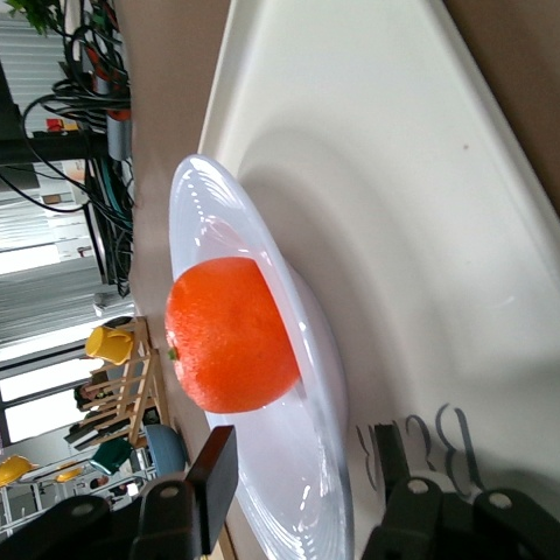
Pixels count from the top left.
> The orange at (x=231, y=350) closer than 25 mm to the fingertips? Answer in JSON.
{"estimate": false}
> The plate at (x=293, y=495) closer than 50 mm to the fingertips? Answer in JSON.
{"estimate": false}
